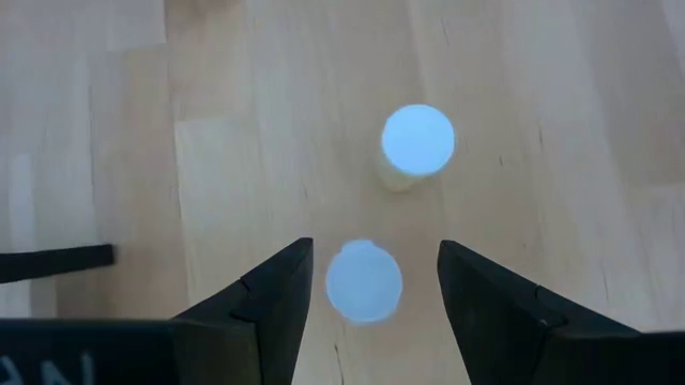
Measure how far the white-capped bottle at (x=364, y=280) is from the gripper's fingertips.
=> ~1.1 centimeters
